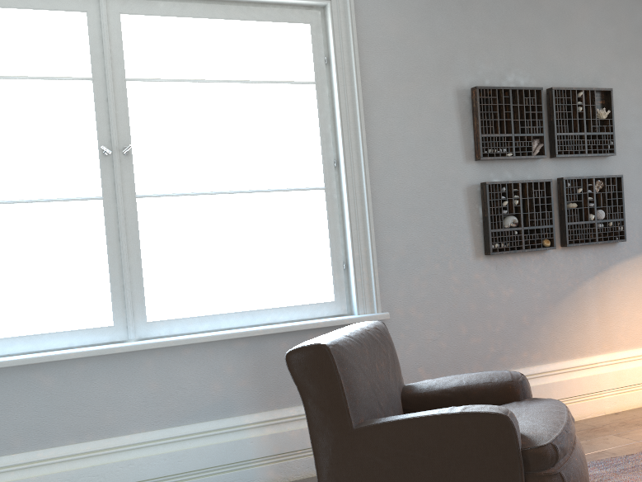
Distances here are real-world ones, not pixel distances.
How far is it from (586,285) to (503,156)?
0.97m

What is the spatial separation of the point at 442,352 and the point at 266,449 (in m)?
1.12

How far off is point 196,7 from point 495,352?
2.47 meters

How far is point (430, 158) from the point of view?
4074mm

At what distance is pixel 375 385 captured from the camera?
2.69 metres

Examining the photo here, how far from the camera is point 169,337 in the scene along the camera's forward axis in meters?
3.47

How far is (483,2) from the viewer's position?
4273mm

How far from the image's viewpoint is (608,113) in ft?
14.7

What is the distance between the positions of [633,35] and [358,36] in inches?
77.4

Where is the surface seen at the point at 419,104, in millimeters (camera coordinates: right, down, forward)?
(550, -757, 4070)

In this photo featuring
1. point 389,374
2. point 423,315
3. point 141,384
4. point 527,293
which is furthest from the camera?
point 527,293

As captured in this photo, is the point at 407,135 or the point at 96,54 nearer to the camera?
the point at 96,54

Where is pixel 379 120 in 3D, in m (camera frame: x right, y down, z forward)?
(0.32, -0.65, 3.97)

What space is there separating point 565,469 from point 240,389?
1739mm

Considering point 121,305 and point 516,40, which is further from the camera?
point 516,40

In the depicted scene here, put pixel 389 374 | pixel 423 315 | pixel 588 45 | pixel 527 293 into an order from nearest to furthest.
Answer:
pixel 389 374, pixel 423 315, pixel 527 293, pixel 588 45

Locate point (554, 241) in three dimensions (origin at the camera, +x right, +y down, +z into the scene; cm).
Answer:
(138, 0, 428)

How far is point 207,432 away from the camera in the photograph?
3.49m

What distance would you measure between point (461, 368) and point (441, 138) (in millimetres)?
1295

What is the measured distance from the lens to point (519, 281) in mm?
4248

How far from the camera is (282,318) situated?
12.2ft

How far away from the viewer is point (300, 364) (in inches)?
98.3

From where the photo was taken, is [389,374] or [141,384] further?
[141,384]
